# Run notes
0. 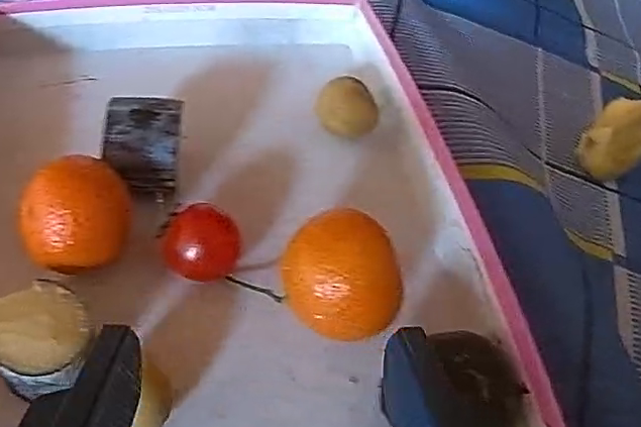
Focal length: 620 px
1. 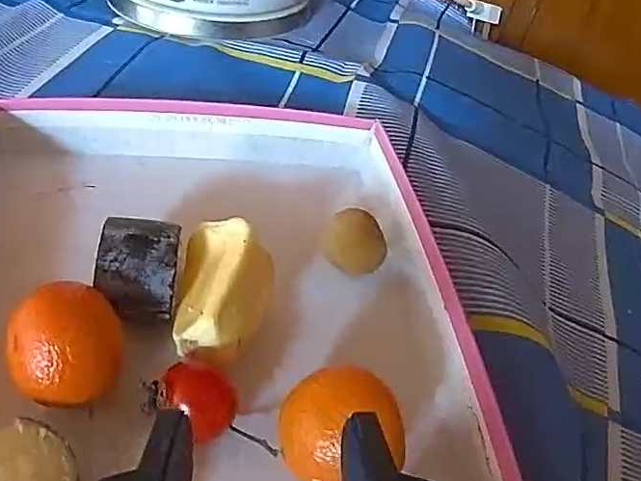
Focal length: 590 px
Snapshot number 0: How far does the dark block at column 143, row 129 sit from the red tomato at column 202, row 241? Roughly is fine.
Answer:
Roughly 0.05 m in a straight line.
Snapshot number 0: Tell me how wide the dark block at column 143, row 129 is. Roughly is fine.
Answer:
The dark block at column 143, row 129: about 0.03 m.
